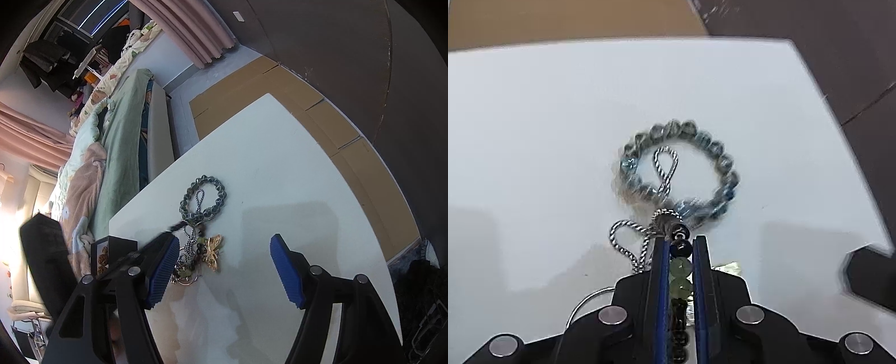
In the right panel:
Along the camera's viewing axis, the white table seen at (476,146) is 15.4 cm out.
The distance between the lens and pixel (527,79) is 17.7 cm.
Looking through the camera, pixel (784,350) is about 6.8 cm away.
